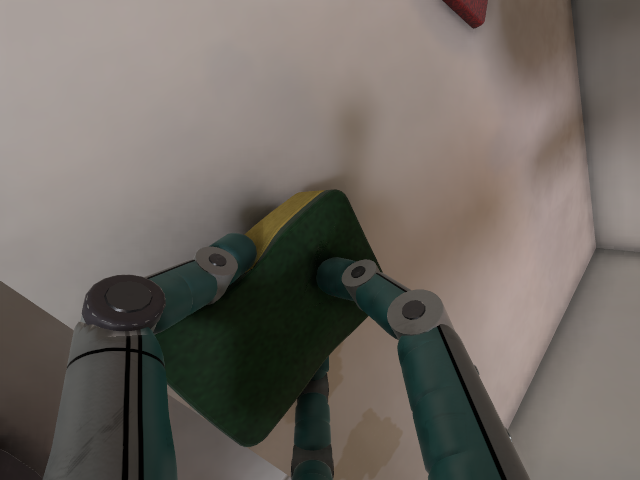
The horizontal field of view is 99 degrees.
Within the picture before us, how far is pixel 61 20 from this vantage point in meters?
0.105

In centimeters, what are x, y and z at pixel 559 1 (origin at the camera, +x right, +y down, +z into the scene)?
(28.8, -28.6, 32.7)

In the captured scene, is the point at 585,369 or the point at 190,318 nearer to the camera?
the point at 190,318

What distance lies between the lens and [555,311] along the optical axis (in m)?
0.442

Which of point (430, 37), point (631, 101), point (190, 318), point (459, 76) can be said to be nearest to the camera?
point (190, 318)

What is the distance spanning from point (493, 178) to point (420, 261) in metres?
0.138

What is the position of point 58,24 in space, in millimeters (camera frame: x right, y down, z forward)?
(-101, -83, 105)

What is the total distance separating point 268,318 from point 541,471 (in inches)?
18.25

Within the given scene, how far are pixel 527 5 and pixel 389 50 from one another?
0.225 meters

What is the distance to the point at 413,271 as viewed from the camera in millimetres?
237

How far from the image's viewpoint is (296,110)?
16.1 centimetres

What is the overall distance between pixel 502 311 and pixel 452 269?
133mm

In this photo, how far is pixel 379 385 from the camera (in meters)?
0.229

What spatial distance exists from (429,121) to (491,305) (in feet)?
0.749

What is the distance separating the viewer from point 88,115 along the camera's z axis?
0.369 feet

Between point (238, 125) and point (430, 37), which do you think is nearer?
point (238, 125)

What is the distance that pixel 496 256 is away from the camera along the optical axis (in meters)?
0.314

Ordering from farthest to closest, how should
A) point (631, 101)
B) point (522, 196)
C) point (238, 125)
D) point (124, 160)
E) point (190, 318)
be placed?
1. point (631, 101)
2. point (522, 196)
3. point (238, 125)
4. point (124, 160)
5. point (190, 318)

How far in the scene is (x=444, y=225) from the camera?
0.253 m

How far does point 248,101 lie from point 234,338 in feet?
0.394

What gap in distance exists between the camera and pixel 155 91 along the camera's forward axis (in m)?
0.124

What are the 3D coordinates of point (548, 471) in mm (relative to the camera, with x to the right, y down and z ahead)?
(285, 289, 340)

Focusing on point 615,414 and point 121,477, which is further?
point 615,414
